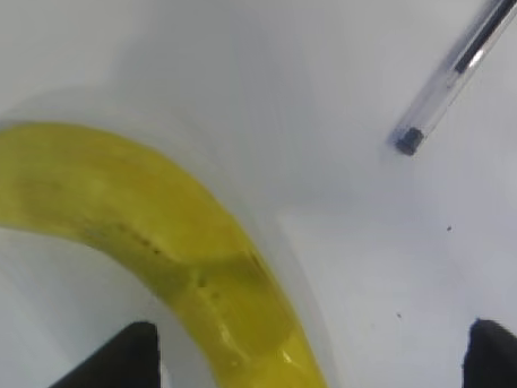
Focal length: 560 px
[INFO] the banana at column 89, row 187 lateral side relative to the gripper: Left.
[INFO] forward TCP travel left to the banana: 47 millimetres.
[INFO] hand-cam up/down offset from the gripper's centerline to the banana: Up 24 millimetres.
